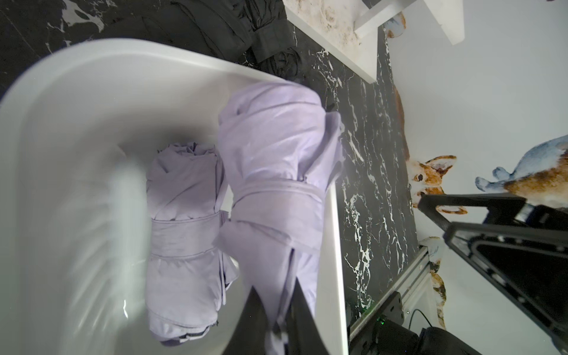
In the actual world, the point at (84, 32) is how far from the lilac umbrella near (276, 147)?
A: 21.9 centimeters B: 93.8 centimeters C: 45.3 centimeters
A

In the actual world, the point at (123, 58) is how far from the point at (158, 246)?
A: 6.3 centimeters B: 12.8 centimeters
B

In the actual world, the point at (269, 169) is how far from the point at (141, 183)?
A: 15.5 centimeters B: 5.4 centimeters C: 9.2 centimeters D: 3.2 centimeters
A

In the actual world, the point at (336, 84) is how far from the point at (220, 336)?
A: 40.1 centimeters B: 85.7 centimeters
A

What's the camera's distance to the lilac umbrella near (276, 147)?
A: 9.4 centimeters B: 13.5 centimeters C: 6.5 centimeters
A

